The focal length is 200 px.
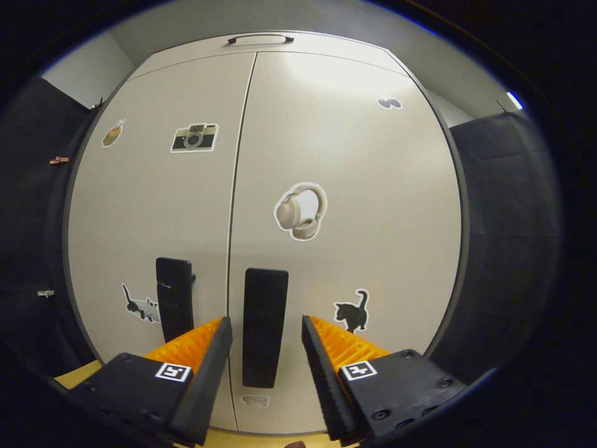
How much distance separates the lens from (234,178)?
177 mm

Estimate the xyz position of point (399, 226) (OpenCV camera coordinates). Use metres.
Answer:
(0.106, 0.003, 0.191)

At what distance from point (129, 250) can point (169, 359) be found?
16.2 centimetres

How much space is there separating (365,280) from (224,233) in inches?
5.59

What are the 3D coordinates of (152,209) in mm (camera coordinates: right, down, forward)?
(-147, -18, 164)

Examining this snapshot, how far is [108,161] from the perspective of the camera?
163 millimetres

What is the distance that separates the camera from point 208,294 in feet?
0.532

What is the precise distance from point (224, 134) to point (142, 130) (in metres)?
0.123

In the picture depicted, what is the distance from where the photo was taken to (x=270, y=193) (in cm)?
17.9

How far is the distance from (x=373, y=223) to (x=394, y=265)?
5.5 centimetres

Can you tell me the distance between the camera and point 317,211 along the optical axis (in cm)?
18.2

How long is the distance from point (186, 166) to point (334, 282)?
19.5cm

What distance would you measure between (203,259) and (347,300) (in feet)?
0.472

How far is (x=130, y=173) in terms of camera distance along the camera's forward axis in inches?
6.50

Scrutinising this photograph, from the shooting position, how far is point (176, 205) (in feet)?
0.551

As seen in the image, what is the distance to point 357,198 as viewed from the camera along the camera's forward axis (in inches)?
7.41

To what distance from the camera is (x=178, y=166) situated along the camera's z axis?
172 millimetres

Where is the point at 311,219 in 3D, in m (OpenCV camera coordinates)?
(0.012, -0.005, 0.181)
